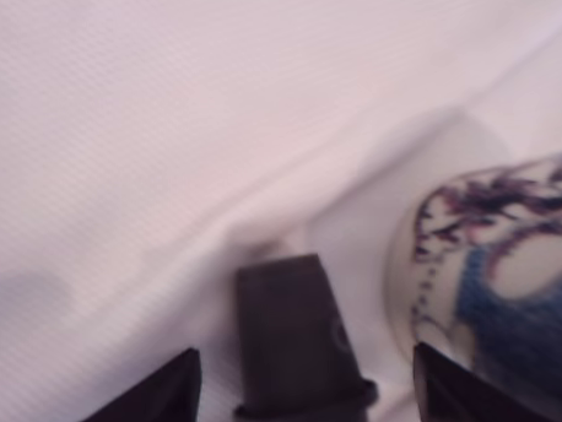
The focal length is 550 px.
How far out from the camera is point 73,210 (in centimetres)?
14.1

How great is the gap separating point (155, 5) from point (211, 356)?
9.6 centimetres

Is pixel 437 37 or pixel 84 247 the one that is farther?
pixel 437 37

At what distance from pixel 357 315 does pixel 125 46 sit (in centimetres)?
10.3

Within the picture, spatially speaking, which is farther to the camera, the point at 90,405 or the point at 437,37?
the point at 437,37

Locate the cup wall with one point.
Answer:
(536,297)

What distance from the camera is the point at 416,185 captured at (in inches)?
7.14

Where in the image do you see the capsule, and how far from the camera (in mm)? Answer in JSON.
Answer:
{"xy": [297, 352], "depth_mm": 133}

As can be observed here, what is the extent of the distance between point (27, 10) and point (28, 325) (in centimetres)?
7.7

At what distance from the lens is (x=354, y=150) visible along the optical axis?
0.172 metres

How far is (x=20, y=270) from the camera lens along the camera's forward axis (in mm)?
137

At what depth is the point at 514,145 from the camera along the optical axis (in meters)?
0.197

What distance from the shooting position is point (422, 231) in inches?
6.32

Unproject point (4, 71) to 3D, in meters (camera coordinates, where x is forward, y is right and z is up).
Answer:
(0.135, -0.066, 0.033)

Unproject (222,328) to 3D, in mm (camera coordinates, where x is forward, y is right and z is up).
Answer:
(156, -17, -33)

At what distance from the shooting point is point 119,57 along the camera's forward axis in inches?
5.73

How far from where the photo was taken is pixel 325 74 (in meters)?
0.169

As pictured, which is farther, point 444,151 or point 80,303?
point 444,151
